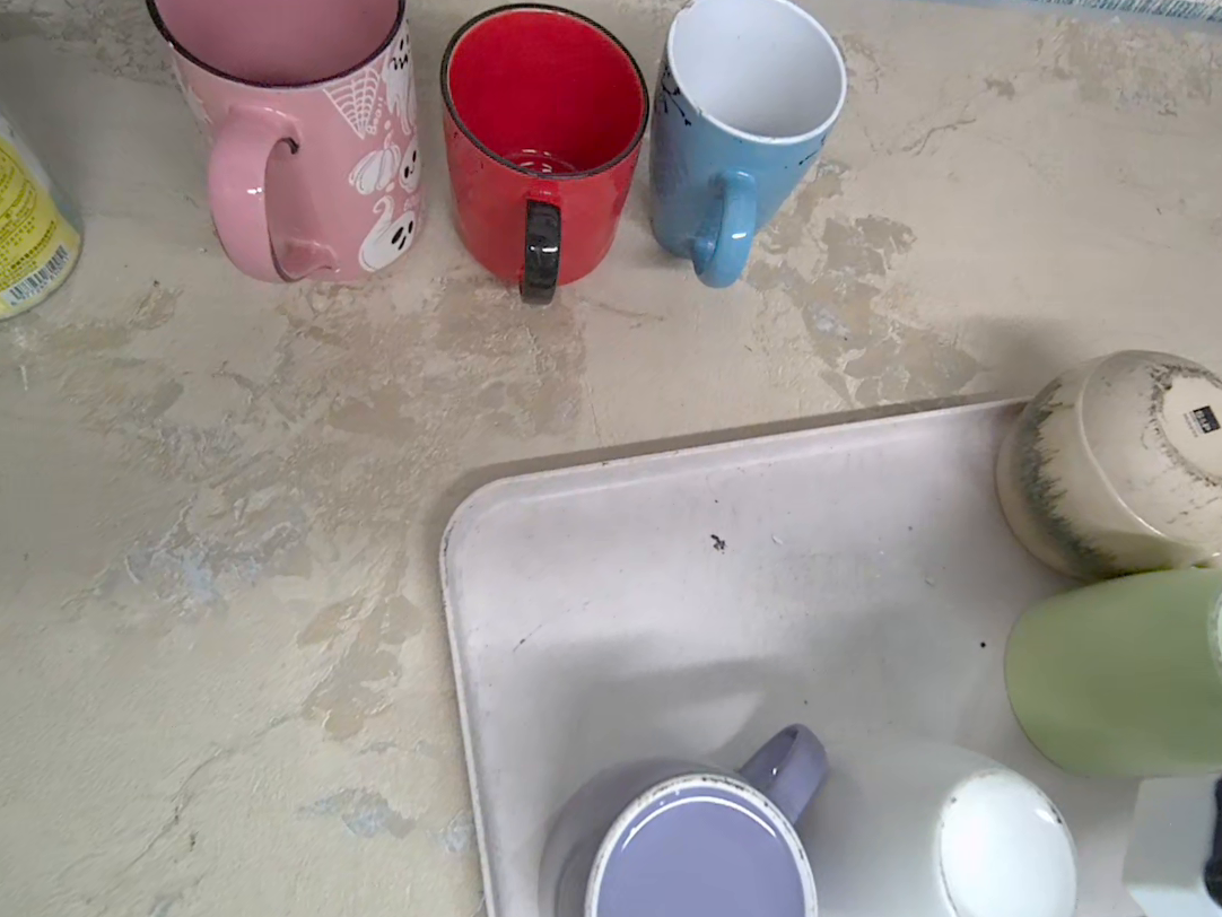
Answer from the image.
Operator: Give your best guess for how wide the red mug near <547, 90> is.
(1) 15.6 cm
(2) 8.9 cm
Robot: 2
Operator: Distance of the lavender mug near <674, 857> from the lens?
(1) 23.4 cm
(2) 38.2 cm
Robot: 1
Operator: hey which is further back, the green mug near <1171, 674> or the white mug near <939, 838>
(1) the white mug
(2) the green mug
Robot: 2
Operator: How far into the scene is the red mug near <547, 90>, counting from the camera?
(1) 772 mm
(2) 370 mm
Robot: 2
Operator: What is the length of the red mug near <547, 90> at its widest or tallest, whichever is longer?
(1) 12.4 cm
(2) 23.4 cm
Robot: 1
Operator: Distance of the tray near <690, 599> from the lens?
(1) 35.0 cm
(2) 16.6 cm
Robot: 1
